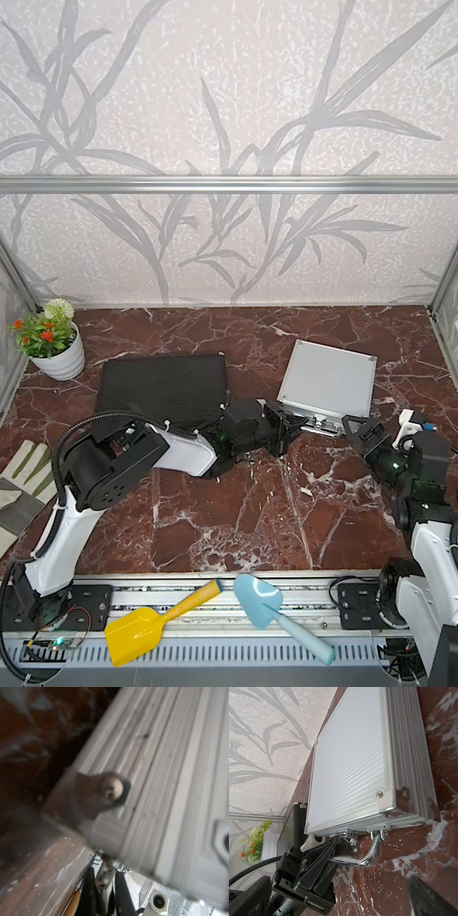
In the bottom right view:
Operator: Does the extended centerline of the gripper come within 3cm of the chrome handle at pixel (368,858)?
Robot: no
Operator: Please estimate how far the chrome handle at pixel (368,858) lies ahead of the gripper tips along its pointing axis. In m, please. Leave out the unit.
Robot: 0.059
